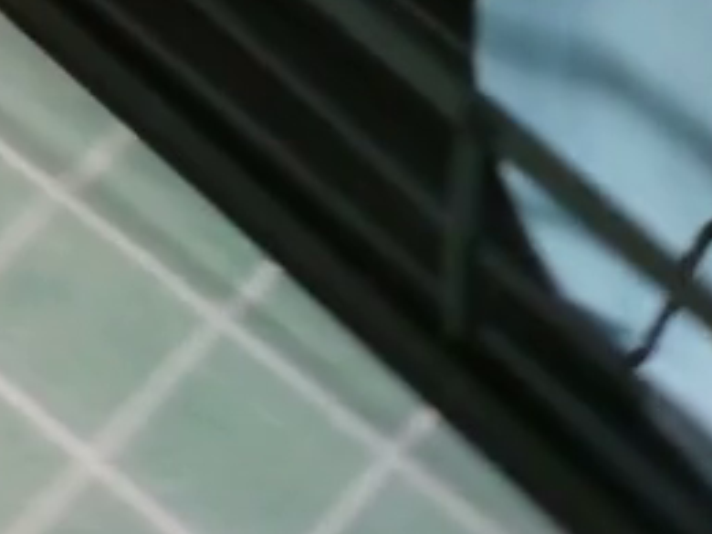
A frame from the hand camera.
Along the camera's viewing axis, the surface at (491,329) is 14 inches out.
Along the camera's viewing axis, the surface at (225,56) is 16 inches out.
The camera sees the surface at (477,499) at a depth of 14 inches.
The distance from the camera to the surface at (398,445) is 15 inches.
